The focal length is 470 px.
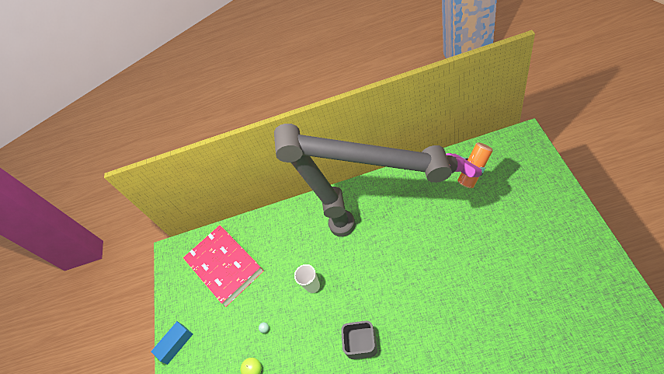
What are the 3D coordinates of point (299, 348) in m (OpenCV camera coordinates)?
(-0.098, 0.484, 1.393)

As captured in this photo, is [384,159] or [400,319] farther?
[400,319]

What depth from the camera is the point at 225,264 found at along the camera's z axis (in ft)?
5.141

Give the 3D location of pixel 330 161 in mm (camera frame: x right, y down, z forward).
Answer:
(-6, -97, 1754)

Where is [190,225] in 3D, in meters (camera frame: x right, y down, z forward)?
(-0.568, 0.153, 1.875)

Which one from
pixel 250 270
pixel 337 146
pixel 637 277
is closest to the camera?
pixel 337 146

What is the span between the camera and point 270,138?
5.186 feet

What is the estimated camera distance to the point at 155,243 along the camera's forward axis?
5.647 feet

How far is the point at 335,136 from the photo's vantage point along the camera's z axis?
164.9 centimetres

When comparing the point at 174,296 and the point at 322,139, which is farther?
the point at 174,296

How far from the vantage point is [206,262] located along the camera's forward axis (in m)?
1.589

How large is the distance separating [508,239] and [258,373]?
2.791 ft

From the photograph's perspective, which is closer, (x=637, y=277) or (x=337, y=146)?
(x=337, y=146)

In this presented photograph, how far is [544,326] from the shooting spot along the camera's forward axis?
127.6 cm

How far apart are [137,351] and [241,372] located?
109.5 centimetres

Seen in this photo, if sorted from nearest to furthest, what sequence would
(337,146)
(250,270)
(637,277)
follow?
1. (337,146)
2. (637,277)
3. (250,270)

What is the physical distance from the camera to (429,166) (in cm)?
121.9

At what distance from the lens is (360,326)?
1.359 metres

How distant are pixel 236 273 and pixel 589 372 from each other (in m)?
1.057

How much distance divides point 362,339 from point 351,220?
38.5 cm

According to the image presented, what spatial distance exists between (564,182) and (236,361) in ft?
3.857

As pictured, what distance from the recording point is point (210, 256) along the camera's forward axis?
5.244ft

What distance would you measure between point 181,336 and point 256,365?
276 millimetres
